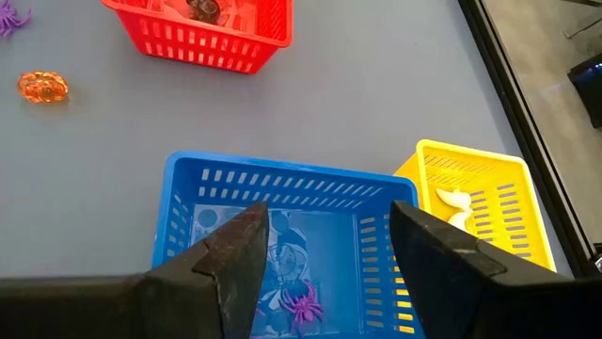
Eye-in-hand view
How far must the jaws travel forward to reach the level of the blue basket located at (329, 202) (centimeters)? 10.0 cm
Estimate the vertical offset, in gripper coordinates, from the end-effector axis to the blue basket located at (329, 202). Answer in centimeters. down by 4.4 cm
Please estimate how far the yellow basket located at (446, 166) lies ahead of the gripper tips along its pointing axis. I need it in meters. 0.137 m
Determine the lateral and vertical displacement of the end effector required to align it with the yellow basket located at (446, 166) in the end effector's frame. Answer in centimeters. right by 10.9 cm and down by 3.0 cm
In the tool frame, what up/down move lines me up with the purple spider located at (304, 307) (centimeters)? down by 10.0 cm
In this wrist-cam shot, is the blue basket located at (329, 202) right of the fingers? yes
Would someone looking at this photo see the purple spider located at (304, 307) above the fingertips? no
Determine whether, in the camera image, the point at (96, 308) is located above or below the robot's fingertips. below
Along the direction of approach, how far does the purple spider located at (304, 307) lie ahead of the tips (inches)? 2.4 in
